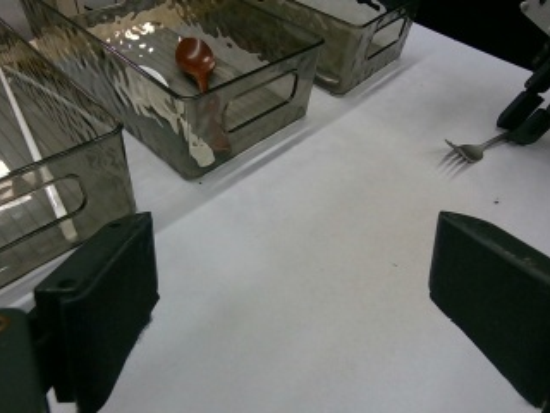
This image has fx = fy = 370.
The actual distance between the spot at [287, 36] and the spot at [188, 226] is close to 20.1 cm.
Relative to the camera, the spot at [287, 36] sits at a depth of 34.3 cm.
For the spot at [126, 298] versus the spot at [394, 66], the deeper object is the spot at [394, 66].
Of the spot at [205, 222] and the spot at [126, 124], the one farther from the camera is the spot at [126, 124].
From the lens, the spot at [420, 143] is about 36.6 cm away.
